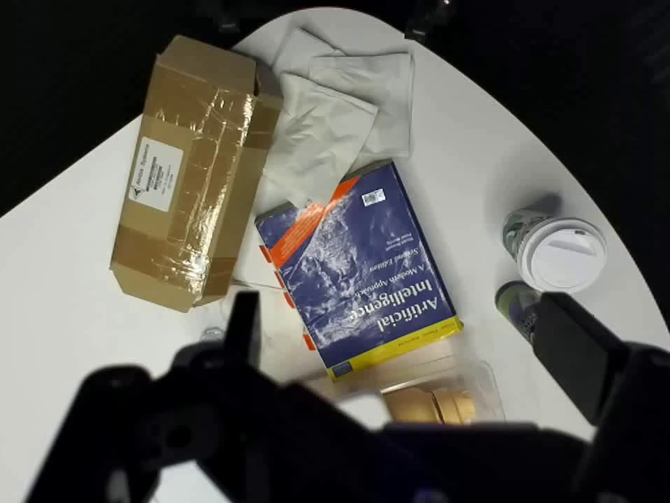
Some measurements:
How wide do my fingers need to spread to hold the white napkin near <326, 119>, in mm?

About 100 mm

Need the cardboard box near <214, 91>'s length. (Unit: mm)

About 313 mm

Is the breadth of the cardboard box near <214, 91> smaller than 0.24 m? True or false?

True

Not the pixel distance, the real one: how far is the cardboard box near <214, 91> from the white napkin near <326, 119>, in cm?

About 13.4 cm

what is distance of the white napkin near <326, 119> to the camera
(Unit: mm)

About 605 mm

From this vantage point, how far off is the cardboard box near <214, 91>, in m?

About 0.558 m

